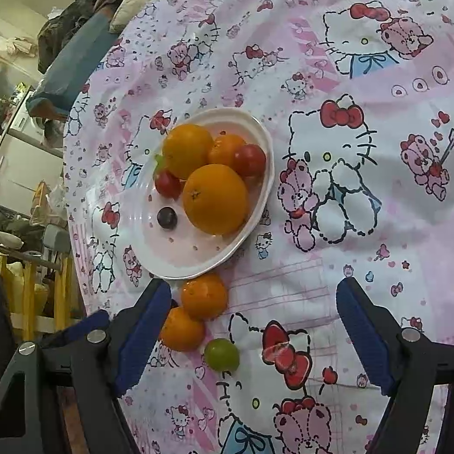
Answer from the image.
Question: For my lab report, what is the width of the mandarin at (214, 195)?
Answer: 57 mm

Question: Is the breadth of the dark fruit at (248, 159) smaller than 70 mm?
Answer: yes

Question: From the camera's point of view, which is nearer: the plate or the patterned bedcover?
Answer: the patterned bedcover

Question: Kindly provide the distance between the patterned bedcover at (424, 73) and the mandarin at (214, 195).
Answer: 217 mm

